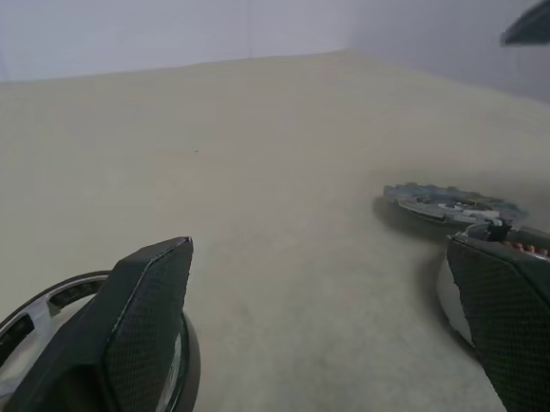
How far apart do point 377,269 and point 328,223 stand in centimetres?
4.9

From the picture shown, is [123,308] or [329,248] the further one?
[329,248]

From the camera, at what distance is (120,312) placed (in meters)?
0.062

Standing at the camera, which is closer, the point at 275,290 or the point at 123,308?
the point at 123,308

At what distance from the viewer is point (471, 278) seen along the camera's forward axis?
0.291ft

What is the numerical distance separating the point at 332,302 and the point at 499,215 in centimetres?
10.2

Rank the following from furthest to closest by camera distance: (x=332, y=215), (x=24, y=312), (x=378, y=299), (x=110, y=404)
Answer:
(x=332, y=215) > (x=378, y=299) > (x=24, y=312) > (x=110, y=404)

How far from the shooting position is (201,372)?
153 mm

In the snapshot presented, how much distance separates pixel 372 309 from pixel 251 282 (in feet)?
0.210

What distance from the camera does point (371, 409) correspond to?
0.470 feet

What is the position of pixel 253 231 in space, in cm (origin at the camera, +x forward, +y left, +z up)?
(23.6, 1.4, -1.6)

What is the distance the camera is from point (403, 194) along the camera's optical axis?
248mm

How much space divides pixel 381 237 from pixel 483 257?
152 mm

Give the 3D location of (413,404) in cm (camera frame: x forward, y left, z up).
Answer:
(14.5, -5.6, -8.0)

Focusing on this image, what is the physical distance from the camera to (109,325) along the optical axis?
0.060m

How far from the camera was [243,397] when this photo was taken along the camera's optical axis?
0.145m

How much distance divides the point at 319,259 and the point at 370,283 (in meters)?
0.032

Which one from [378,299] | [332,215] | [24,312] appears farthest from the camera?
[332,215]

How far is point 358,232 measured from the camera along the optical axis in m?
0.239

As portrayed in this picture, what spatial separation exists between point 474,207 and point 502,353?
16.0 cm

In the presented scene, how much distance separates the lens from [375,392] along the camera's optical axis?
149mm

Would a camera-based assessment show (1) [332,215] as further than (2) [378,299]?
Yes

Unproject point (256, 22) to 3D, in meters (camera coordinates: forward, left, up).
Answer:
(0.698, 0.033, 0.342)
